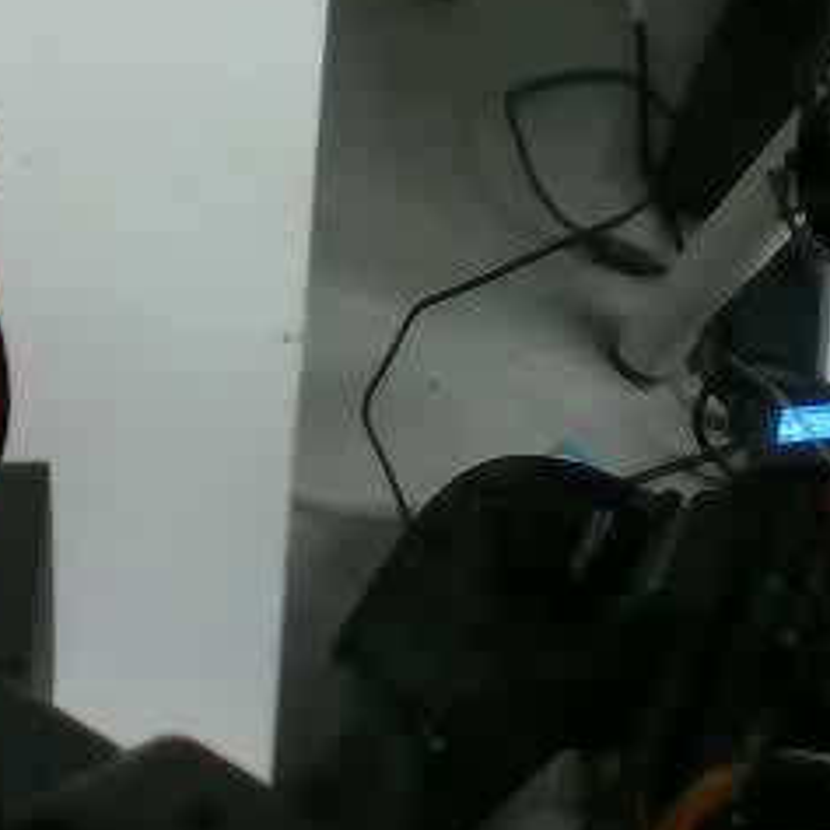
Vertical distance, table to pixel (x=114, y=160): 0.000 m.
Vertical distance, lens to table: 0.563 m.
